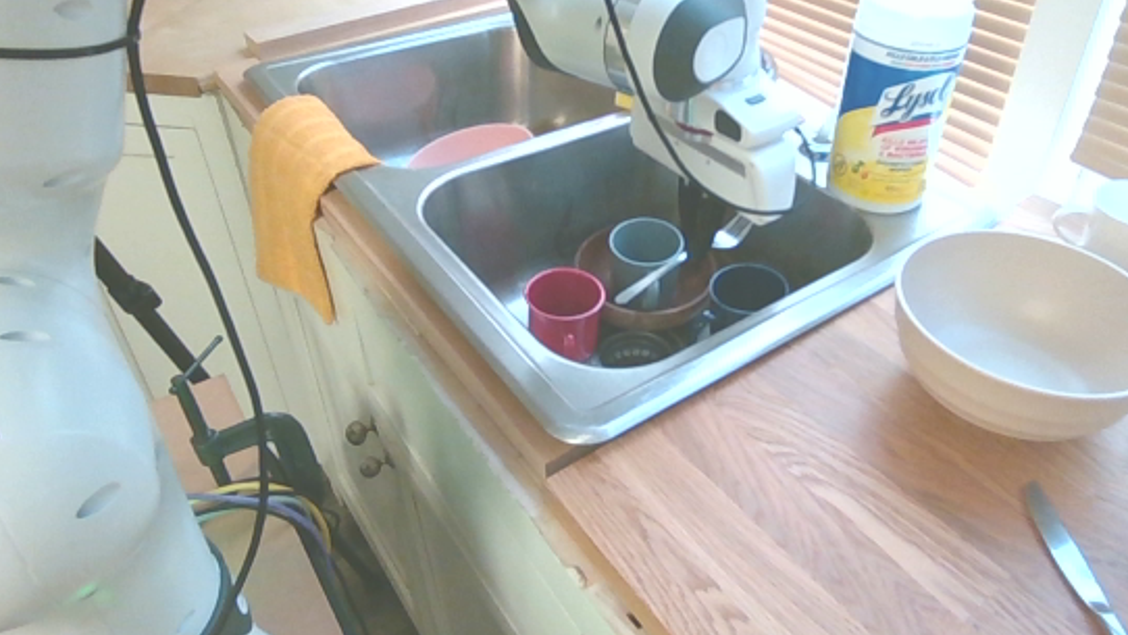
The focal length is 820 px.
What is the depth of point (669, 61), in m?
0.602
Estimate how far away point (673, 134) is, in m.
0.795
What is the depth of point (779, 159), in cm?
70.8
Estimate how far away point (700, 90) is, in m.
0.633
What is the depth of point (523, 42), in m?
0.679
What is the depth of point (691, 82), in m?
0.619
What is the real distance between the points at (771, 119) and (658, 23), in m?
0.154
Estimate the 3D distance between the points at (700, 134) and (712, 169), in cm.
3.7
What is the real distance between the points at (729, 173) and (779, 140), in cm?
5.9
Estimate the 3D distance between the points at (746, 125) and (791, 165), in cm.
6.1
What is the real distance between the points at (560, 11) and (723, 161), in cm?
20.7
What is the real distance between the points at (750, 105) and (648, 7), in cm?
14.8
